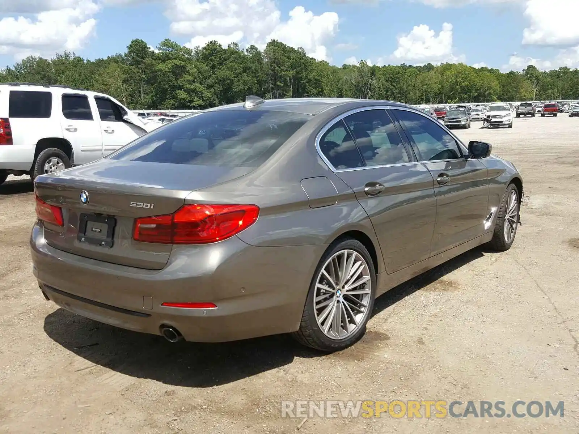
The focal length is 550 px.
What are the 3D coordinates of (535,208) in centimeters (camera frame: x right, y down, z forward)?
(386, -14, 865)

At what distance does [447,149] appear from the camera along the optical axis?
4.96 m

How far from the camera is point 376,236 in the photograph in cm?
379

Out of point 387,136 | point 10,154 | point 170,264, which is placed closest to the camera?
point 170,264

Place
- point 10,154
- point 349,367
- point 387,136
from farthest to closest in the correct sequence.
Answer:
point 10,154 > point 387,136 > point 349,367

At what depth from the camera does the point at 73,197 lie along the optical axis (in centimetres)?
319

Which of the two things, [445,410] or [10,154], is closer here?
[445,410]

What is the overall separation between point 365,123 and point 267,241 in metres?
1.55

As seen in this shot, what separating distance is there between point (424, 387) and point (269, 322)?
97 centimetres

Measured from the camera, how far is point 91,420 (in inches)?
112

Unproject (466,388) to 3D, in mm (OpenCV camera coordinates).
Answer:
(1013, 984, 3152)

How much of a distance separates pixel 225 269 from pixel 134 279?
514mm

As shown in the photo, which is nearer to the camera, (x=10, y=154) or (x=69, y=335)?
(x=69, y=335)

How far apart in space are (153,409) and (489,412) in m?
1.78

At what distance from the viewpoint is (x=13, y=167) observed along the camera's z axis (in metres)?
9.59

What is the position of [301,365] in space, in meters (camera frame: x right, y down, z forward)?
(0.08, 0.93, 3.45)

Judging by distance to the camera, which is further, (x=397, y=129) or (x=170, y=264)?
(x=397, y=129)

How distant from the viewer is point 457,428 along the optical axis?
2779 mm

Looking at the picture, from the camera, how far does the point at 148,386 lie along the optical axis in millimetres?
3180

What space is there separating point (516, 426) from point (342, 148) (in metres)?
1.98

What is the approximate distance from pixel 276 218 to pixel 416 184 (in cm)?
157

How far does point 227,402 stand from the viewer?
3.00m

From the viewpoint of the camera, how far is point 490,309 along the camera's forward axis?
4.38 metres
